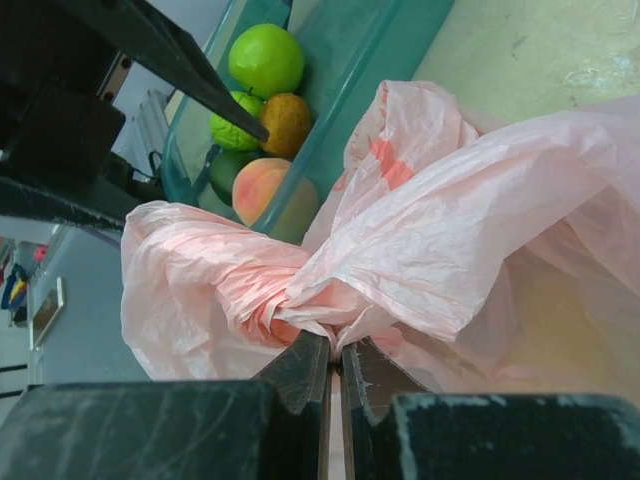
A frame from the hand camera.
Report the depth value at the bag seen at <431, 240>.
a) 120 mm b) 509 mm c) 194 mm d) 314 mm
a
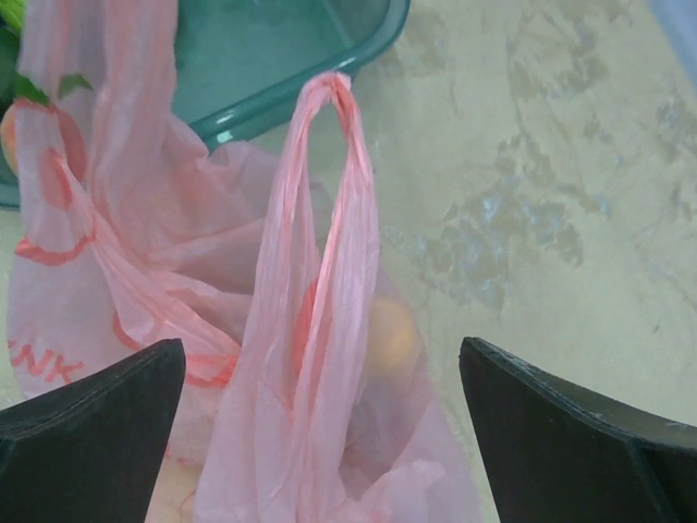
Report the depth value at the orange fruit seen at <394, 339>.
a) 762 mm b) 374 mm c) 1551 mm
b
